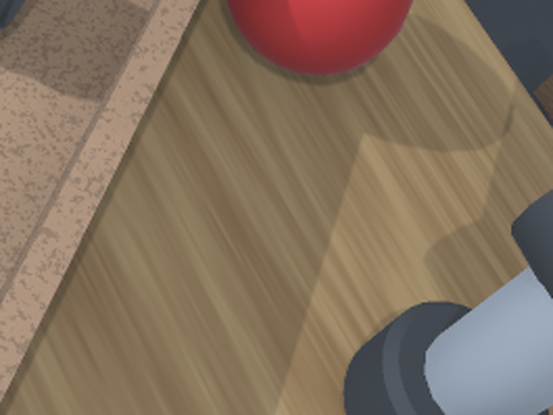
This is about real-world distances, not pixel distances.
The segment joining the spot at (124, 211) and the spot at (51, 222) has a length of 109 mm.
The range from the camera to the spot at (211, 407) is 416 mm.
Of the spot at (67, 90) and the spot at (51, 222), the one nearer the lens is the spot at (51, 222).
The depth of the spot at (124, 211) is 443 mm.
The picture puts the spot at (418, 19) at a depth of 583 mm.
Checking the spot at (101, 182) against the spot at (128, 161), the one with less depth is the spot at (101, 182).
